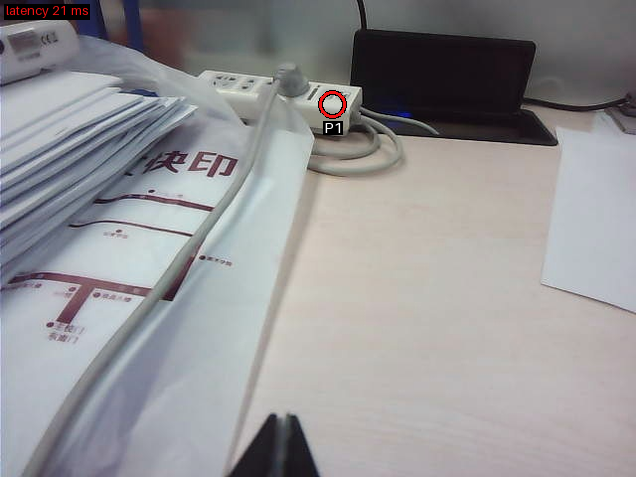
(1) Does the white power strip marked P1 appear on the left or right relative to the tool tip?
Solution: right
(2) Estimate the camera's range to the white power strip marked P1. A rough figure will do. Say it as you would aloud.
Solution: four hundred seventy-seven millimetres
